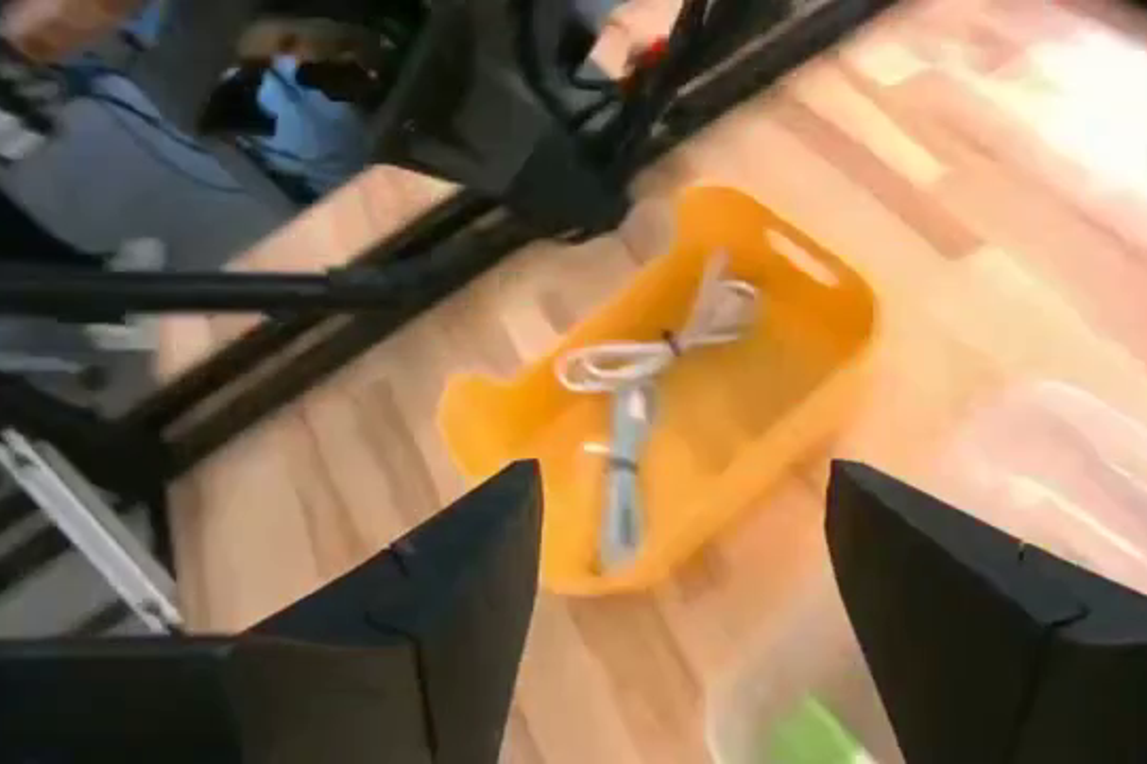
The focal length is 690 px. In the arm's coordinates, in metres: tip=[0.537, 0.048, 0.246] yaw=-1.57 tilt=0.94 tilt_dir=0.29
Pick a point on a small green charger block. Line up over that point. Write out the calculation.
Small green charger block: at (816, 731)
Going straight down, the gripper lands at: (857, 684)
Gap right in the image: about -0.016 m
Gap up in the image: about -0.020 m
Image right, in the arm's axes = (cos(yaw), sin(yaw)) = (cos(-1.57), sin(-1.57)) = (0.001, -1.000)
Image up, in the arm's axes = (-sin(yaw), cos(yaw)) = (1.000, 0.001)
Move = gap right * image right + gap up * image up = -0.016 * (0.001, -1.000) + (-0.020) * (1.000, 0.001) = (-0.020, 0.016) m
New position = tip + move = (0.537, 0.048) + (-0.020, 0.016) = (0.517, 0.064) m
Length of the move = sqrt((-0.020)^2 + 0.016^2) = 0.026 m
Lined up to begin with (within 0.02 m)? 0.026 >= 0.02, so no
